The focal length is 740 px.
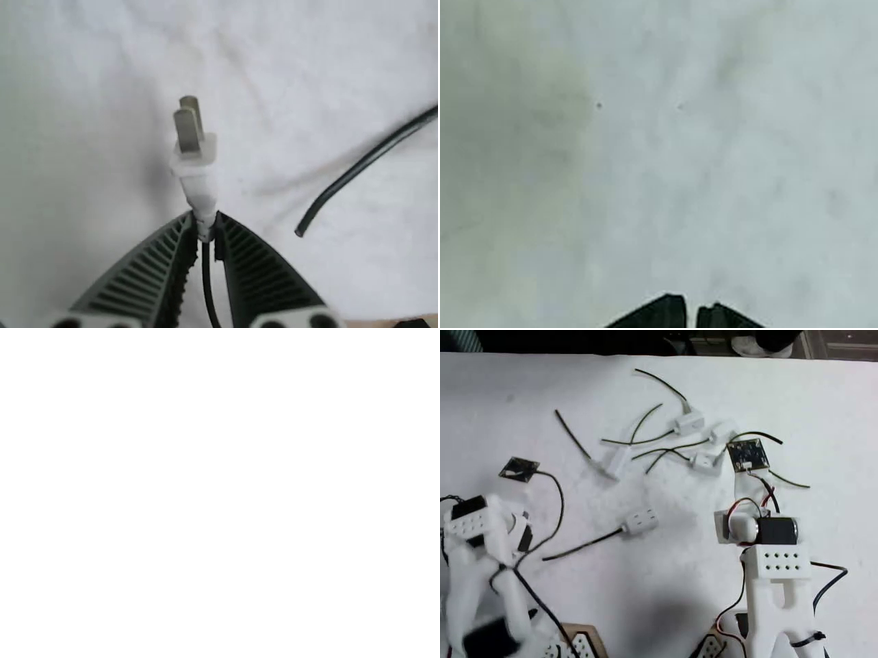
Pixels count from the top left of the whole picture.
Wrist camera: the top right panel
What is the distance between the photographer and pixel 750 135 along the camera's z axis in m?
0.202

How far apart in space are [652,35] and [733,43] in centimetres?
2.2

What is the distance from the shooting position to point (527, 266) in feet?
0.668

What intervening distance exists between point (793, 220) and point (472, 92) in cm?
9.3

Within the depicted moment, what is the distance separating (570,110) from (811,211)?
7.1 cm

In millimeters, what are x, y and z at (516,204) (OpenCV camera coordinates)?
(-38, 11, 204)

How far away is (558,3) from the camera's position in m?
0.205

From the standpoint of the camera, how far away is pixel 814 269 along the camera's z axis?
0.656ft

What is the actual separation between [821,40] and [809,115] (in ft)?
0.068

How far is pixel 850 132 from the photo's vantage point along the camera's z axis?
201 mm

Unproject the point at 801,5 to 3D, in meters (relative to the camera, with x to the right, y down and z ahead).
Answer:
(0.039, -0.043, 0.202)

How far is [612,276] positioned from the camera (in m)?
0.203

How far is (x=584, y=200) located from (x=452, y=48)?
2.08 inches

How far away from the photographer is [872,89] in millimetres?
201

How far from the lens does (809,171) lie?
20.1 cm

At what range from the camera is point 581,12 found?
0.205 meters

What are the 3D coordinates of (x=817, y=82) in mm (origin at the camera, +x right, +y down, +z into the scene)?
(43, -22, 202)
